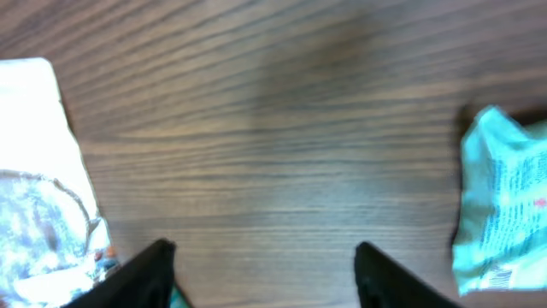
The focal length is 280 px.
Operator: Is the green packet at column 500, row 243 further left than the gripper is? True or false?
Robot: false
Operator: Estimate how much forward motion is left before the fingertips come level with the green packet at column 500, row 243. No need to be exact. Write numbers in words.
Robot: four centimetres
